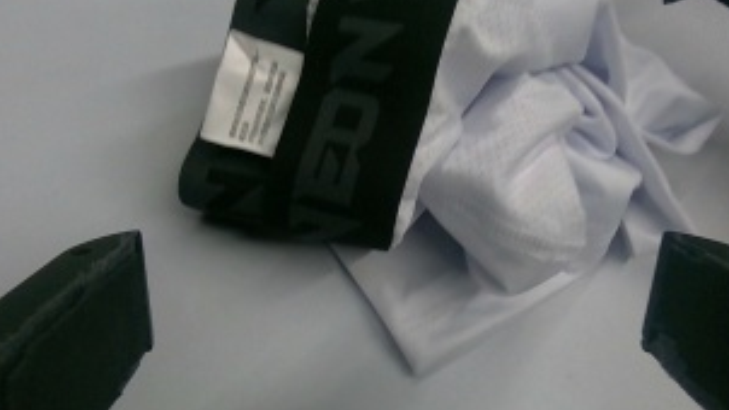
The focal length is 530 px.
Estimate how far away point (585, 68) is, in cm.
18.5
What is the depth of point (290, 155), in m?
0.138
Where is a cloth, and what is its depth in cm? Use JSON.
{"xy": [541, 157], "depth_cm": 14.9}
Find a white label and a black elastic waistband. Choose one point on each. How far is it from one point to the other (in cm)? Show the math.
White label: pixel (252, 92), depth ≈ 14.3 cm
Black elastic waistband: pixel (363, 97), depth ≈ 13.8 cm
Gap in the image plane ≈ 3.0 cm
Depth gap = 14.3 - 13.8 = 0.5 cm
Distance = √(gap in the image plane² + depth gap²) = √(3.0² + 0.5²) = 3.0 cm
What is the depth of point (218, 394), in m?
0.134
